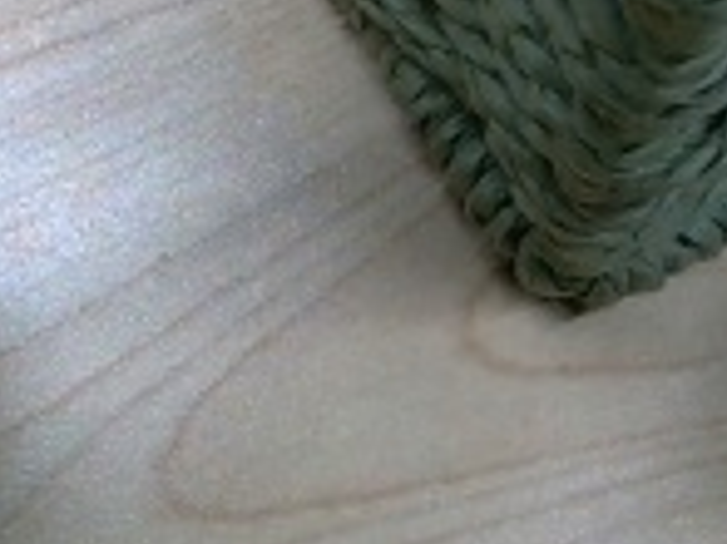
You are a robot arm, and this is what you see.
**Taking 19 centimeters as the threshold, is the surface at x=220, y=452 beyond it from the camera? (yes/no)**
no

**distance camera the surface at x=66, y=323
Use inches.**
5.6 inches

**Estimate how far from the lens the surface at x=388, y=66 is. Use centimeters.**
15.4 centimeters

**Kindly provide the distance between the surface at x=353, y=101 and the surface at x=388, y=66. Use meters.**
0.007 meters

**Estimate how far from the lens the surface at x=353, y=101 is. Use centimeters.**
15.5 centimeters

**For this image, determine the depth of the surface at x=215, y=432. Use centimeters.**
13.9 centimeters

